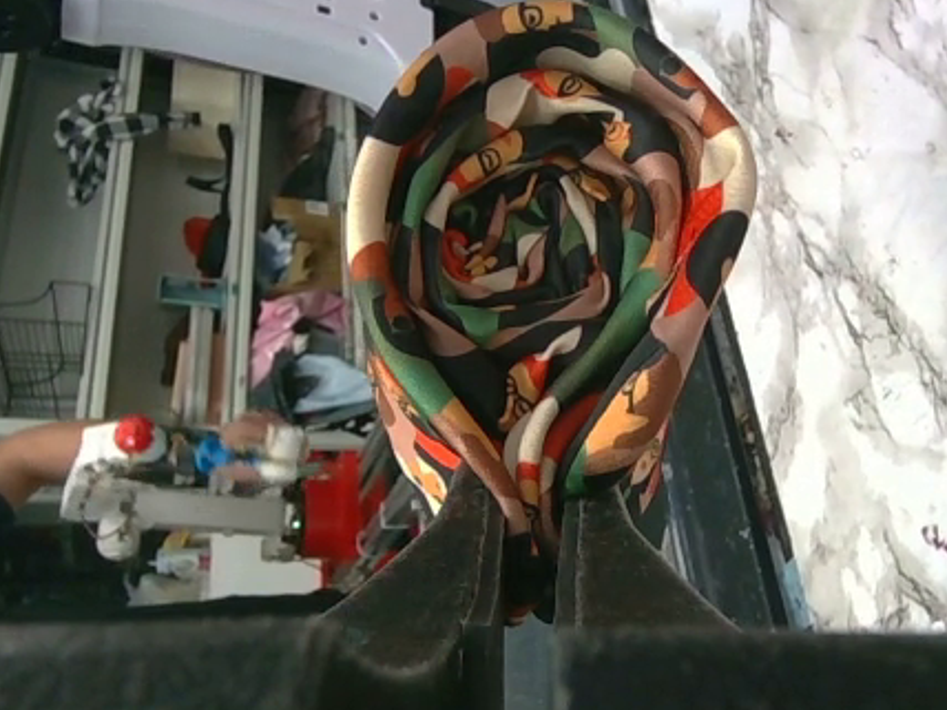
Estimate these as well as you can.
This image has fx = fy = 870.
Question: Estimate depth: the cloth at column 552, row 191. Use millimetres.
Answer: 142 mm

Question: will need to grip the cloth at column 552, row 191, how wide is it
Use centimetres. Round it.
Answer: 5 cm

